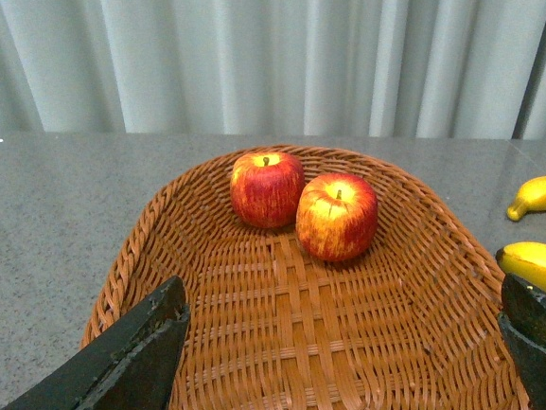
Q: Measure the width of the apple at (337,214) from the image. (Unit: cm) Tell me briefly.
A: 6.4 cm or so.
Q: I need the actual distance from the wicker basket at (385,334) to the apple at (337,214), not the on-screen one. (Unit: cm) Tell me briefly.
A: Looks like 9.2 cm.
